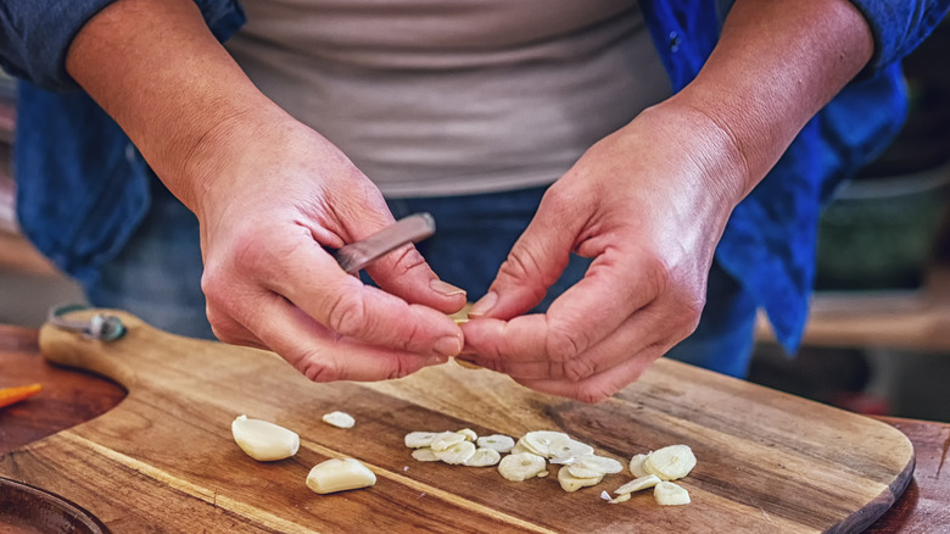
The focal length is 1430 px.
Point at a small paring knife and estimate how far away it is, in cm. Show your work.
Position in the image: (385, 242)
Endpoints: (337, 262), (434, 218)
Size in pixels = √((434 − 337)² + (262 − 218)²) = 107 px
Actual size ≈ 4.0 cm
Distance = focal length × actual size ÷ size in pixels = 1430 × 4.0 ÷ 107 = 53.5 cm
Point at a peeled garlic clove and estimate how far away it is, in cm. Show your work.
Position in the image: (339, 476)
Endpoints: (307, 478), (374, 473)
Size in pixels = √((374 − 307)² + (478 − 473)²) = 67 px
Actual size ≈ 2.8 cm
Distance = focal length × actual size ÷ size in pixels = 1430 × 2.8 ÷ 67 = 59.8 cm
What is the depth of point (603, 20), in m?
0.724
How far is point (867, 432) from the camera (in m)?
0.633
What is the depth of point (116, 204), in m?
0.787
